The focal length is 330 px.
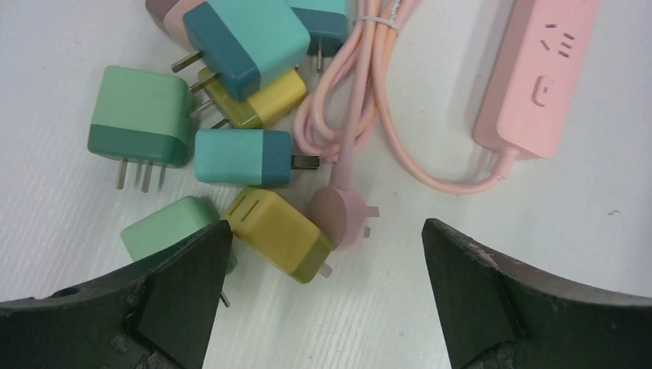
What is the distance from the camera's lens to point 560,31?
207 millimetres

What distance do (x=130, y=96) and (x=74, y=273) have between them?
0.10 metres

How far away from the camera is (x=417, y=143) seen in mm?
215

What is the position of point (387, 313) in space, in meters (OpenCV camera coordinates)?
(0.035, 0.078, 0.204)

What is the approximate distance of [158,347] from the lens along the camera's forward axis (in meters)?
0.09

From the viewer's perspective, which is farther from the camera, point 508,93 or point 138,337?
point 508,93

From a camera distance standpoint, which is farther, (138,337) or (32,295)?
(32,295)

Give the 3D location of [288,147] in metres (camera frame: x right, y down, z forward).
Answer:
(-0.021, -0.018, 0.162)

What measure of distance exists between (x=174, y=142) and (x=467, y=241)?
0.14 metres

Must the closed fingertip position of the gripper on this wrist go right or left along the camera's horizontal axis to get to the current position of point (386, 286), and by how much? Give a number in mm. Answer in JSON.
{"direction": "right", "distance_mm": 36}

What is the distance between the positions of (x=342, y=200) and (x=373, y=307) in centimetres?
7.8

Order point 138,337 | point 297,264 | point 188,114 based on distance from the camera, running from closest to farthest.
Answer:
1. point 138,337
2. point 297,264
3. point 188,114

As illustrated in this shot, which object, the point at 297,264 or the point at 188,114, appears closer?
the point at 297,264

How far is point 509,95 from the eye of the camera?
19.8 cm

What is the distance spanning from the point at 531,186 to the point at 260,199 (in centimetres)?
18.6

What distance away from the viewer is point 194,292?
10.8cm

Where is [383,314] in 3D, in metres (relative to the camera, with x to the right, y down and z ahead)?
(0.032, 0.079, 0.203)

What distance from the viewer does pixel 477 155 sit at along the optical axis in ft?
0.73

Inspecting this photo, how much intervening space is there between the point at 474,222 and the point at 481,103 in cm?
8.1

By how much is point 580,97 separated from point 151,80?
282 millimetres

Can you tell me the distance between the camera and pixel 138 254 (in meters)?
0.16

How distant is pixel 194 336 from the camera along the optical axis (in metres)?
0.11

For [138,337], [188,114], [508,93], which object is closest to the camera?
[138,337]

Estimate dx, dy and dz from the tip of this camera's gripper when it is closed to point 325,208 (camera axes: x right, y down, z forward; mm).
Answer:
(-1, -7, 26)

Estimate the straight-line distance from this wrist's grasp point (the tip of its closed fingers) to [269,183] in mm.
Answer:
36

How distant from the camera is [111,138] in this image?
16.0 centimetres

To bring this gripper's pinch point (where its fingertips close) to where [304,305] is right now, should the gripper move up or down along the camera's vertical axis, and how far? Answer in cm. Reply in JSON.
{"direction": "down", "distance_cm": 5.2}
